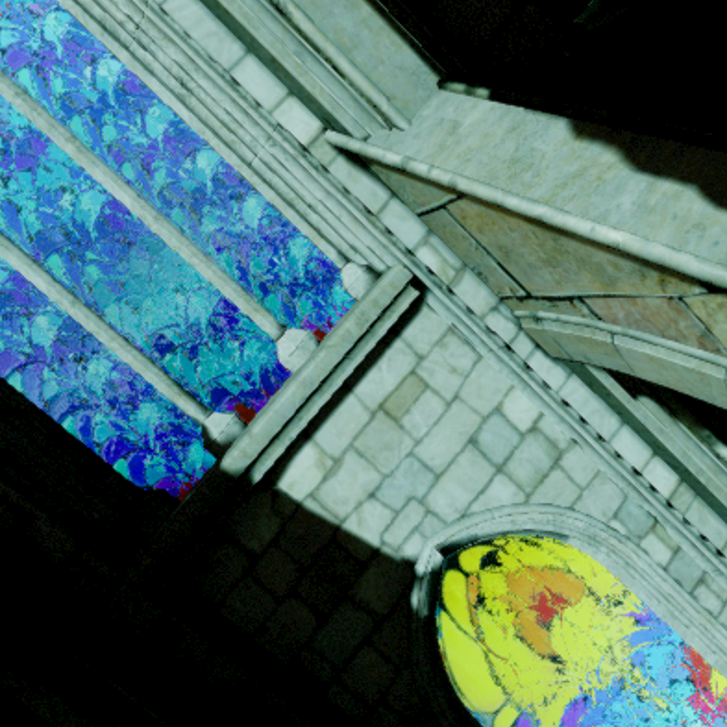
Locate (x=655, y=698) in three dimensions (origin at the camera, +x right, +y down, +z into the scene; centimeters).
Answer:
(454, 515, 1011)

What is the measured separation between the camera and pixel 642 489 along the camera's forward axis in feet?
16.2

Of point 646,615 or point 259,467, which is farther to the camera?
point 646,615

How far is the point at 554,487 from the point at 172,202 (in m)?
10.6

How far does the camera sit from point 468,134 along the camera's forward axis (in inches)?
134

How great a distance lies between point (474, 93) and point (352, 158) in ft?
3.14

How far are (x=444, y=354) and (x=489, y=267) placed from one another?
800 millimetres

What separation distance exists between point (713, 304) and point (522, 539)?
482 inches

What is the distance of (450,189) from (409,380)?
1543 mm

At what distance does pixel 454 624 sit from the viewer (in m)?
13.1

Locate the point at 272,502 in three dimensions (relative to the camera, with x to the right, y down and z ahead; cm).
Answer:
(-65, 96, 430)

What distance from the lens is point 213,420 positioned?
432 cm

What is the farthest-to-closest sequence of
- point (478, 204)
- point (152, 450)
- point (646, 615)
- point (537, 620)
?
point (537, 620) → point (646, 615) → point (152, 450) → point (478, 204)

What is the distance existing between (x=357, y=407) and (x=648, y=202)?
2.40 m

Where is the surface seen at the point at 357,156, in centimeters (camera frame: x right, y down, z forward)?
(-4, -147, 403)

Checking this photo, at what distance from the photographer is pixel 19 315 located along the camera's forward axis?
4.36 meters

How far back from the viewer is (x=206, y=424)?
432 cm

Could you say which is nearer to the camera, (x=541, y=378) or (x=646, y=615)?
(x=541, y=378)

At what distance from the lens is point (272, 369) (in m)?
12.4

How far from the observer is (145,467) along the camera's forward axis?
6765 millimetres

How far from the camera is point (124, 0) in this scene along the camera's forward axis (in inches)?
145

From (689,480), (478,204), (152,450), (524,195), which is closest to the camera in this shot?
(524,195)

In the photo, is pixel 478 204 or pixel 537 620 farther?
pixel 537 620
